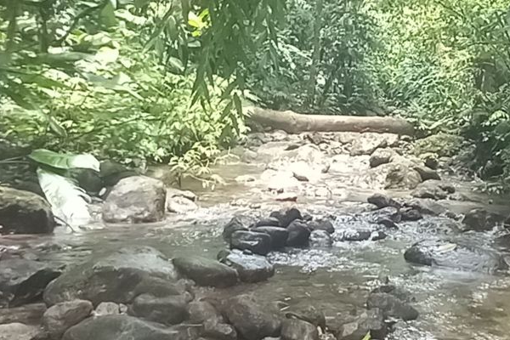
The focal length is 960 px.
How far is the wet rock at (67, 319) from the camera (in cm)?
300.6
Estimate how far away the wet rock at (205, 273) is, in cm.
376.5
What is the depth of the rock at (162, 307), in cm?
308.8
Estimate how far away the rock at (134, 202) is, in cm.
515.6
